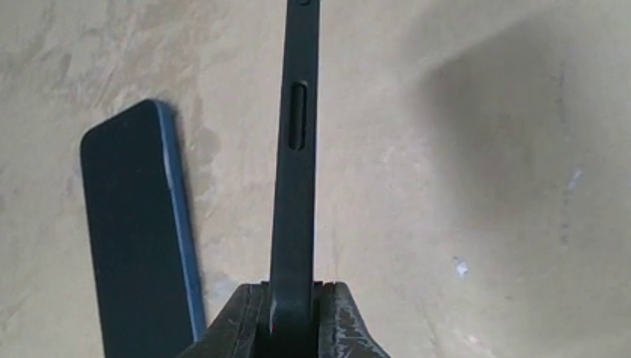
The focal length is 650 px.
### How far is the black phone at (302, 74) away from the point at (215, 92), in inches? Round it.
The distance is about 8 inches.

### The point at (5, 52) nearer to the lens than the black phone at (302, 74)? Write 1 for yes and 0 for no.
0

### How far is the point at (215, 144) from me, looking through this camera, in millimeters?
Around 329 millimeters.

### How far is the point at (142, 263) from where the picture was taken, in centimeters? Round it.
Depth: 34 centimeters.

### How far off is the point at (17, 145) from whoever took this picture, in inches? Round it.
About 17 inches from the camera.

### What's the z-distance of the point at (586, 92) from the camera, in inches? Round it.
Approximately 9 inches.

